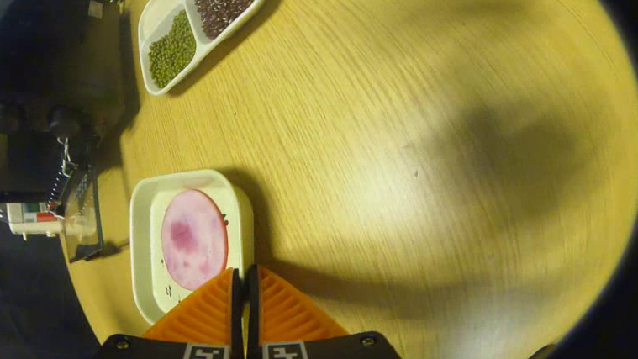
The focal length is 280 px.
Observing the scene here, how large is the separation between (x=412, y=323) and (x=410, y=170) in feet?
0.301

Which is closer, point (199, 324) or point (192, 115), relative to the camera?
point (199, 324)

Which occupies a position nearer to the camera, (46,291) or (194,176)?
(194,176)

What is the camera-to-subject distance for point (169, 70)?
183 millimetres

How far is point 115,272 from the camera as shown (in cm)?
29.0

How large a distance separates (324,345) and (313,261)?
0.074 metres

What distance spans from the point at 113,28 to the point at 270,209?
33.4 centimetres

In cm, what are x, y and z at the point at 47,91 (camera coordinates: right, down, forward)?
(-22.8, -8.6, 12.9)

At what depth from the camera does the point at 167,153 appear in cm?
20.3

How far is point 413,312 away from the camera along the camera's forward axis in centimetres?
12.1

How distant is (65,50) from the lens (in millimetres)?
148

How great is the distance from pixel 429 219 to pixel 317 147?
71 millimetres

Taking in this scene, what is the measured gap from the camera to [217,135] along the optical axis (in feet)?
0.572

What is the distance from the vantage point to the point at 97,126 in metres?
0.210

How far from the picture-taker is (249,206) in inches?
5.71

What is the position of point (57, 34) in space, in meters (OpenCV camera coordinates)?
(-0.264, -0.177, 0.139)
